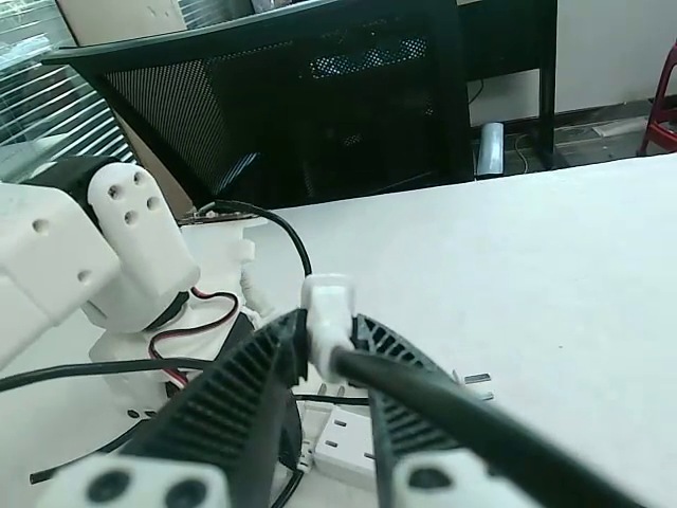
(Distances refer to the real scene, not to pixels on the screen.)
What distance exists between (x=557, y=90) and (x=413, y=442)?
7.075 feet

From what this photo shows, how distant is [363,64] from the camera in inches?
21.44

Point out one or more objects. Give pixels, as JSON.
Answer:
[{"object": "white plug", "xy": [327, 307]}, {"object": "black mesh chair", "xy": [318, 95]}]

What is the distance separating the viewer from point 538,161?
1878 mm

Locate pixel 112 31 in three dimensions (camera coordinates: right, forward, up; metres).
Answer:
(-0.464, 0.947, 0.442)

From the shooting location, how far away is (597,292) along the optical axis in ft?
1.063

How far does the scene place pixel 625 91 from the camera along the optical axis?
1903 millimetres

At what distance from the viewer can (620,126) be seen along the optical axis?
6.466ft

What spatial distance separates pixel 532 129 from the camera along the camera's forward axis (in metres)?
2.033

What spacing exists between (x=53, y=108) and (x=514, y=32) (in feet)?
4.175

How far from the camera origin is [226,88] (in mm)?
579

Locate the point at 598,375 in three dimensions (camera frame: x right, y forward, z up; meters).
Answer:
(0.143, 0.273, -0.069)

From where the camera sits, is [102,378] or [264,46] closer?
[102,378]

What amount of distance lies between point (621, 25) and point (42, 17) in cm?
185.1

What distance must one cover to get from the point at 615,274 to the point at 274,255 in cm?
27.6

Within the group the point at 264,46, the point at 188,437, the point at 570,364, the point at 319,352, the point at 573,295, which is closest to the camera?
the point at 188,437

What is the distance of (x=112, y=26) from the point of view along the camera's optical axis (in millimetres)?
947

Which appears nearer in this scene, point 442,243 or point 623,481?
point 623,481
